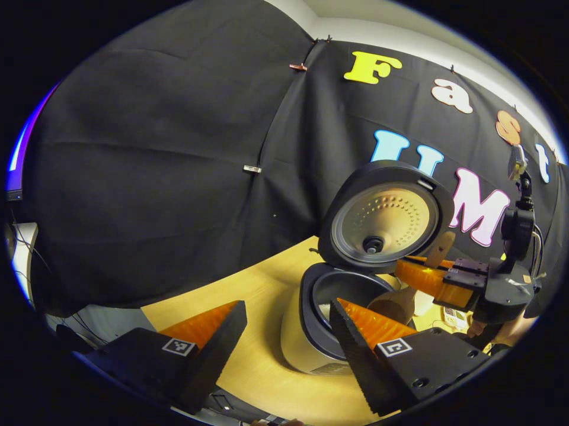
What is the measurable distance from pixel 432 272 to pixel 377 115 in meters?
0.858

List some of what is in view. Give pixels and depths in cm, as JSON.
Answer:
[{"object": "tabletop", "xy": [258, 296], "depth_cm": 38.6}]

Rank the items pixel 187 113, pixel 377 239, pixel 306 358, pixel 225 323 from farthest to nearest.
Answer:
pixel 187 113
pixel 377 239
pixel 306 358
pixel 225 323

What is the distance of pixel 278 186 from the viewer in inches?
35.73

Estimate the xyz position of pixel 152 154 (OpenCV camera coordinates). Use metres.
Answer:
(-0.451, -0.227, 0.503)

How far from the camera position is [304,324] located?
8.33 inches

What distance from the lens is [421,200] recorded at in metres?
0.256

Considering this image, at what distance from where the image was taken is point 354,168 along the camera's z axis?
0.805m

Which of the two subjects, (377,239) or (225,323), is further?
(377,239)

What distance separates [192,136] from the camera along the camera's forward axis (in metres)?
0.595

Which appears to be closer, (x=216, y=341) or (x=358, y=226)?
(x=216, y=341)

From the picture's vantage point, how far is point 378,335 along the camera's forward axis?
75 millimetres

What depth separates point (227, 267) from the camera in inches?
39.83

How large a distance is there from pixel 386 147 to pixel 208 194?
2.675ft

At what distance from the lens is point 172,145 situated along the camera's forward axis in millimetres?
551

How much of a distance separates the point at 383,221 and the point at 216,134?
0.694m

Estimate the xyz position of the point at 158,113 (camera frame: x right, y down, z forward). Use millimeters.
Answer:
(-425, -381, 444)

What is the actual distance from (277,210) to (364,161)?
503mm
